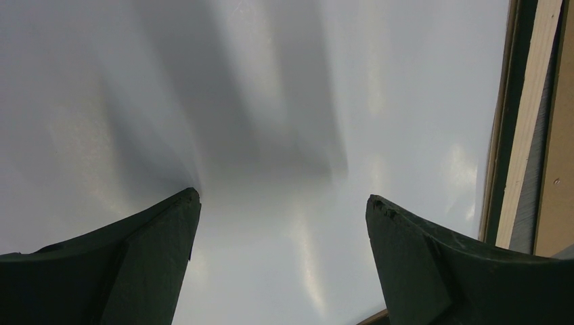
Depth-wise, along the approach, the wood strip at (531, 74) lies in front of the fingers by 5 cm.
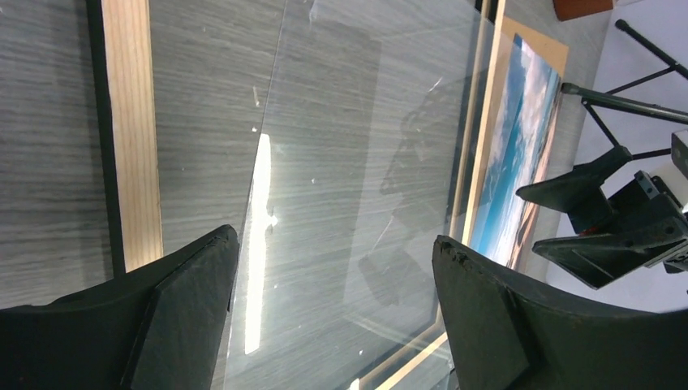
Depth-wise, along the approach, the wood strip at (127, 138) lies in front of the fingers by 2 cm.
